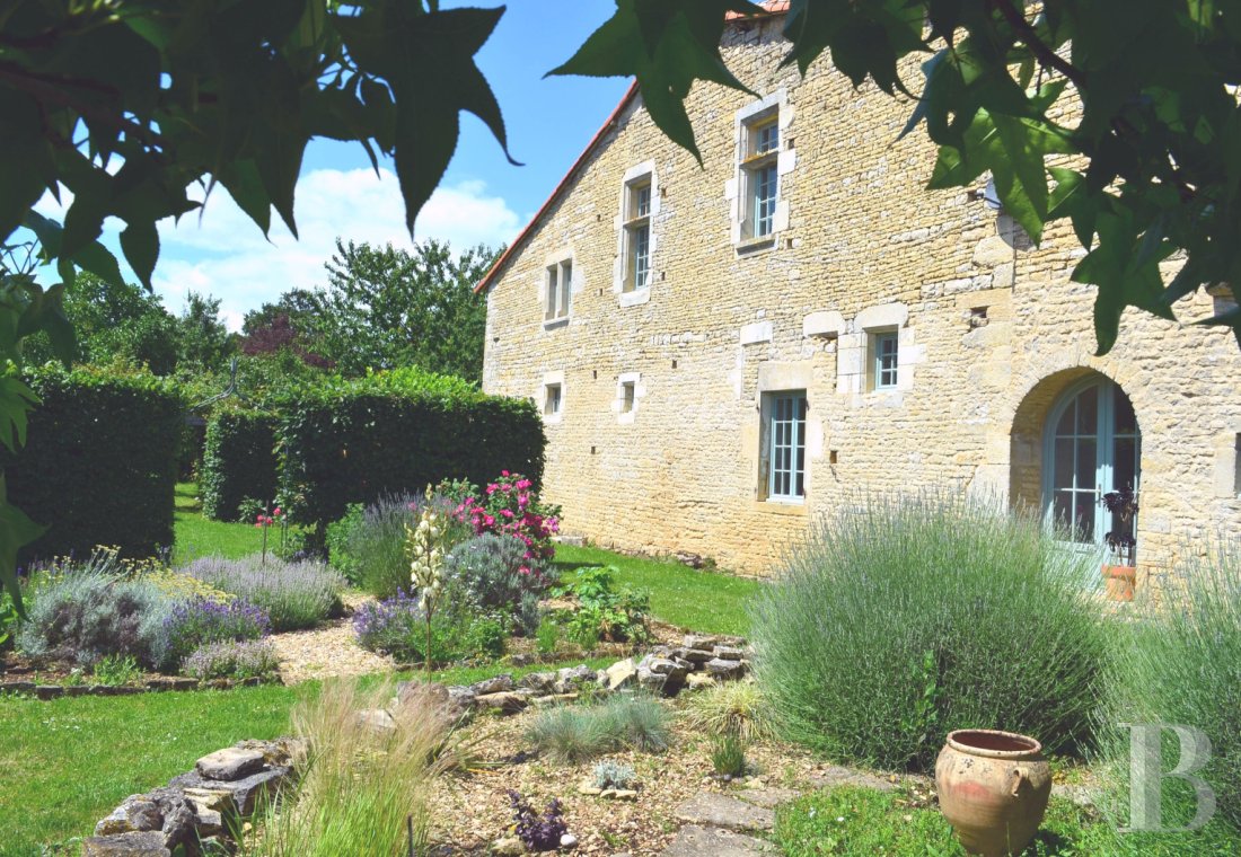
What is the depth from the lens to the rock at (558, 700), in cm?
553.5
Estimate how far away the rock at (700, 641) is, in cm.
675.6
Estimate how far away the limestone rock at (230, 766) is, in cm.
389.8
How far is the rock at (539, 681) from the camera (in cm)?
591.4
